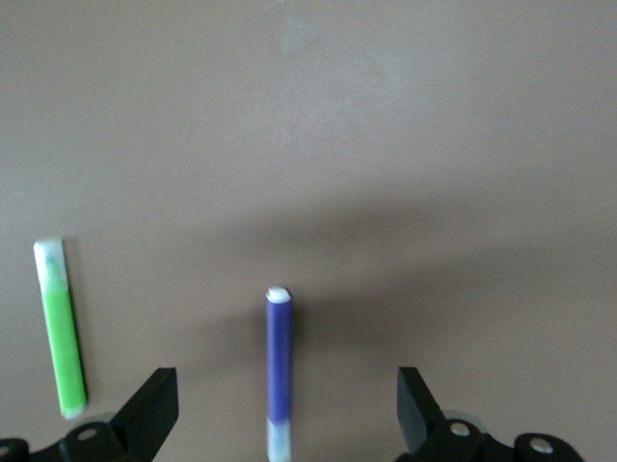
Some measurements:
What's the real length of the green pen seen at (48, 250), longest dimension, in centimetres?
I'd put the green pen seen at (48, 250) at 13.5cm.
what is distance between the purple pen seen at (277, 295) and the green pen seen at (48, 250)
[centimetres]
Around 16.2cm, point to point.
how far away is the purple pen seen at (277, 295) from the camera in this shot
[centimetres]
Roughly 24.7cm from the viewpoint.
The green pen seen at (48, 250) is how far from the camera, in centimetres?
25.6cm or so.
